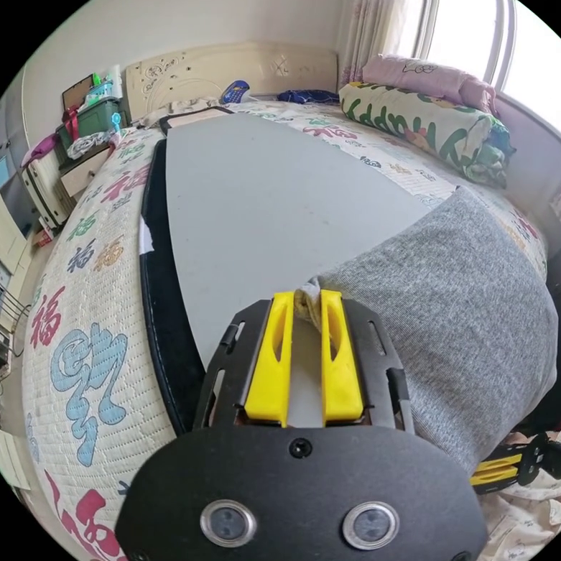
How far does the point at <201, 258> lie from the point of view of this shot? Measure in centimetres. Approximately 27.8 centimetres.
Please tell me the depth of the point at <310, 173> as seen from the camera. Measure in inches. Approximately 16.9 inches.
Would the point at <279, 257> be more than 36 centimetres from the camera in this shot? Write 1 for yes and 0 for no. 0
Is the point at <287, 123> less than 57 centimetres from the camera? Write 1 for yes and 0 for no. 0
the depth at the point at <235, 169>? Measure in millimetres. Approximately 449 millimetres.
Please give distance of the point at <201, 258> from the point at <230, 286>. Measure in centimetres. Approximately 7.1 centimetres.
